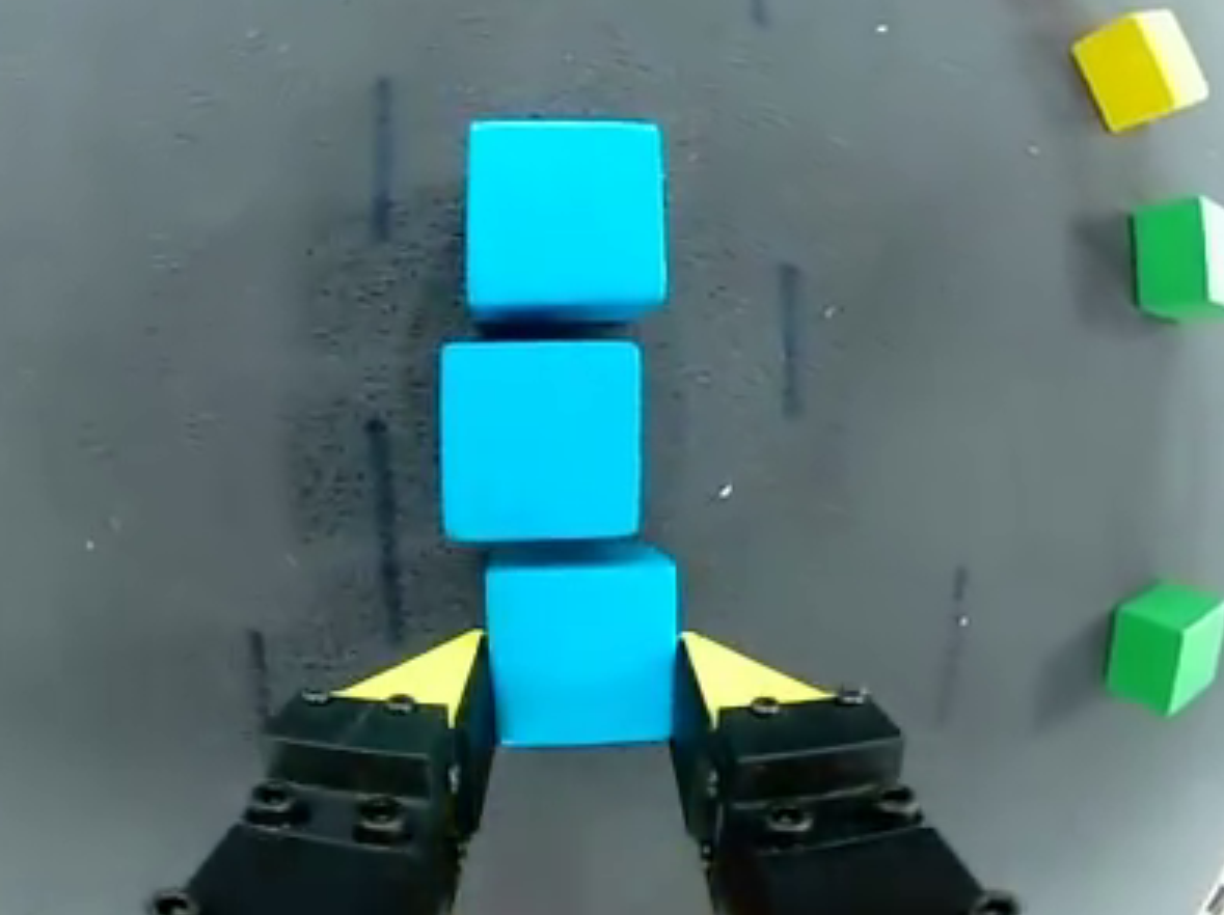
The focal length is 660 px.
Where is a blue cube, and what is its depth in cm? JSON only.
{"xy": [568, 241], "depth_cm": 9.7}
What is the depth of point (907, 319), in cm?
13.4
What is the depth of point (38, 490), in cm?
11.6
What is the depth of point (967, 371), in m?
0.14
